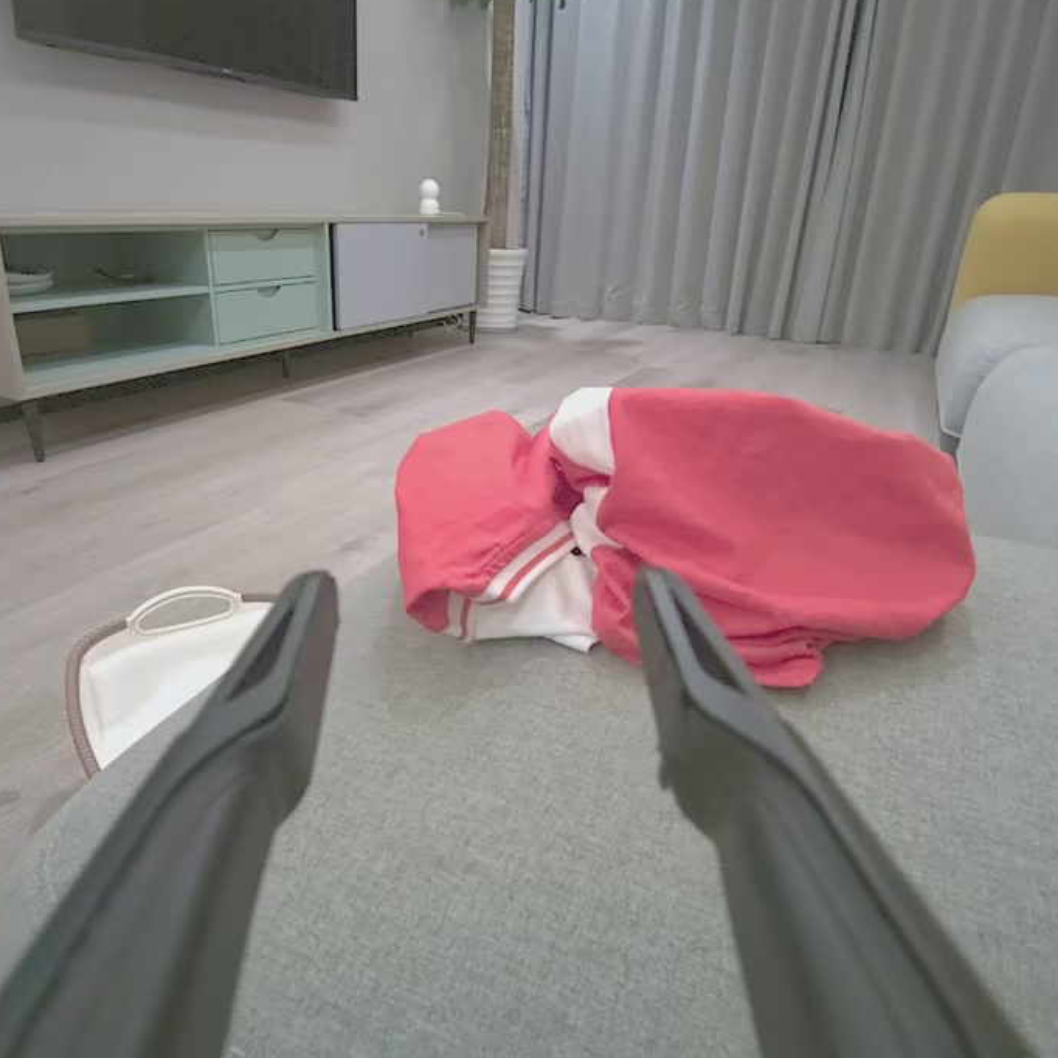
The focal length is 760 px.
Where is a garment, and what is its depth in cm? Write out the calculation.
Position in the image: (795, 504)
Edges: (398, 482), (973, 572)
Apparent span = sqrt((973 - 398)^2 + (572 - 482)^2) = 582 px
True span: about 26.1 cm
Depth = focal length * true span / apparent span = 760 * 26.1 / 582 = 34.1 cm
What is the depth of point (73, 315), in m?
1.891
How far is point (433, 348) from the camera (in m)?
3.101
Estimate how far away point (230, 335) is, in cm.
203.8
